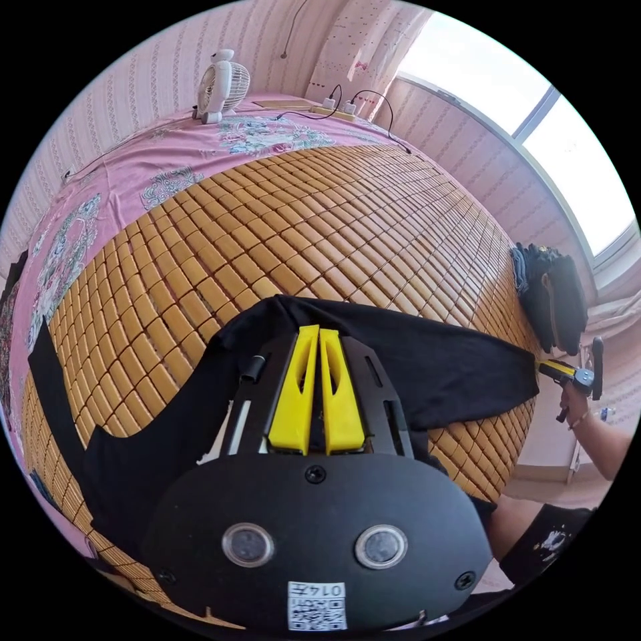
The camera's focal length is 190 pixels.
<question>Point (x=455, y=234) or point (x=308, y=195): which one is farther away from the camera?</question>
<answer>Point (x=455, y=234)</answer>
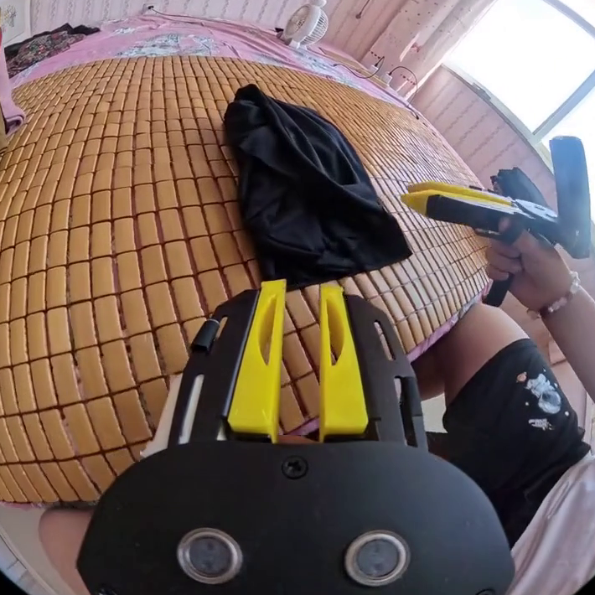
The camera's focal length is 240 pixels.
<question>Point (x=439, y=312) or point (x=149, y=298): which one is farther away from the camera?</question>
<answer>Point (x=439, y=312)</answer>
